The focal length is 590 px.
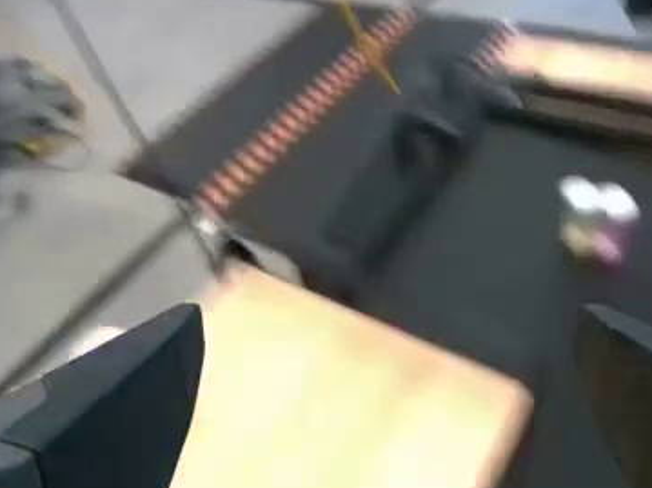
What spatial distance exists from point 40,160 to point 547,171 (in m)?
2.291

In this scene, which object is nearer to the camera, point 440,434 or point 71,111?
point 440,434

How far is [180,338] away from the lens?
95mm

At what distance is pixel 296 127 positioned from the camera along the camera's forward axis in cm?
222.4

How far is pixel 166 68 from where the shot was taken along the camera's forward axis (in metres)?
2.759

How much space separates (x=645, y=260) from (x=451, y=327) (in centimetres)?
18.4

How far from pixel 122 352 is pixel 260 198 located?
1.908m

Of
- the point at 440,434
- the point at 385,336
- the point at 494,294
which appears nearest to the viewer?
the point at 440,434

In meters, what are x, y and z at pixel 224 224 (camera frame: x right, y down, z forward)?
(-0.330, -0.065, 1.921)

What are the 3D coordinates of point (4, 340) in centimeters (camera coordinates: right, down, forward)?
(-96.2, 28.8, 176.9)

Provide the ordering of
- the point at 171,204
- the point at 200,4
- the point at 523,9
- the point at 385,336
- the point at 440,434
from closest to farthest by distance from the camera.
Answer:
the point at 440,434 → the point at 385,336 → the point at 171,204 → the point at 523,9 → the point at 200,4

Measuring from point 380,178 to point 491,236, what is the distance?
192 millimetres

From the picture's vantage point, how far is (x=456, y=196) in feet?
1.992

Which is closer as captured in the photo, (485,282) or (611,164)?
(485,282)

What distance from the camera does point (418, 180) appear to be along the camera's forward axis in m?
0.613

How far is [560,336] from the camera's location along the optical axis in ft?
1.556

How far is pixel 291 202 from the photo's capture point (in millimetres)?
1938

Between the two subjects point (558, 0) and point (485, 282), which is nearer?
point (485, 282)

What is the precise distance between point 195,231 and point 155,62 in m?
1.270

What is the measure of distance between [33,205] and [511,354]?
2146 millimetres

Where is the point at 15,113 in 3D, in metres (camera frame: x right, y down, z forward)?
(-1.394, -0.587, 2.640)

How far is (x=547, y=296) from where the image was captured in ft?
1.651

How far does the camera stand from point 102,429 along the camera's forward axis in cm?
7.3
